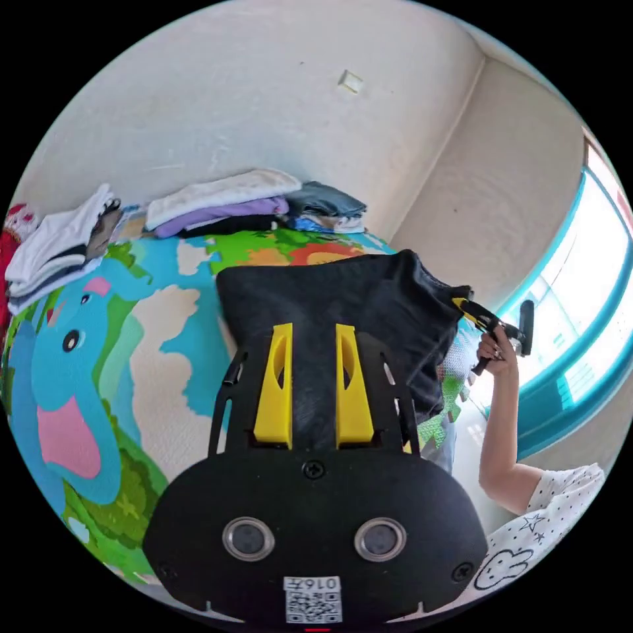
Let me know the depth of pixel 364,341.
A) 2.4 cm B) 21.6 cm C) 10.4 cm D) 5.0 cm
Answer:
C
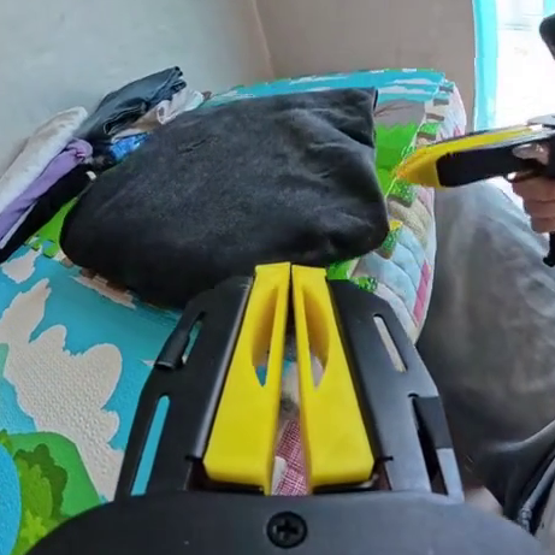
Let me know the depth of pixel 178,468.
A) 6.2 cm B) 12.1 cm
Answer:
A
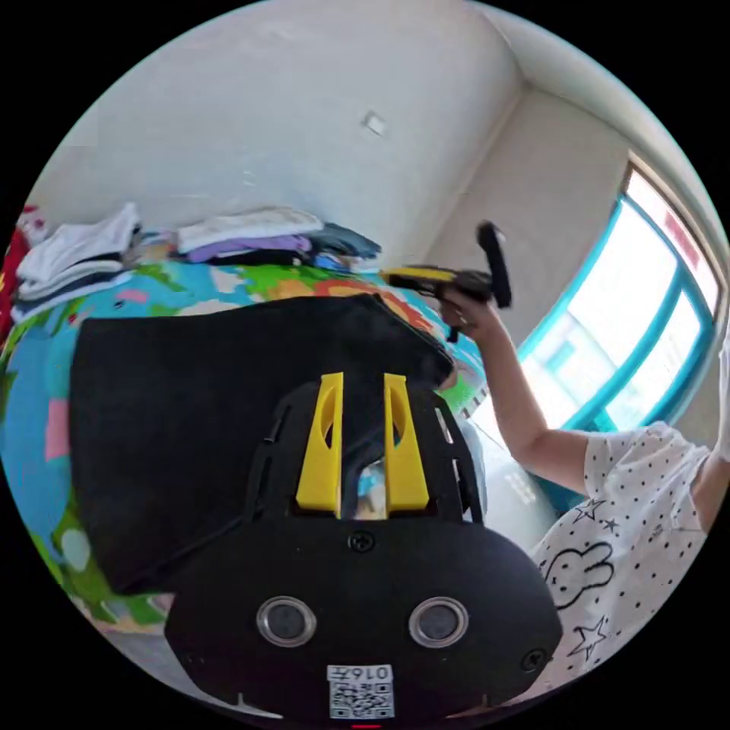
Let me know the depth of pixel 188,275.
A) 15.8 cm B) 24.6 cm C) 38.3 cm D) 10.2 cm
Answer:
C
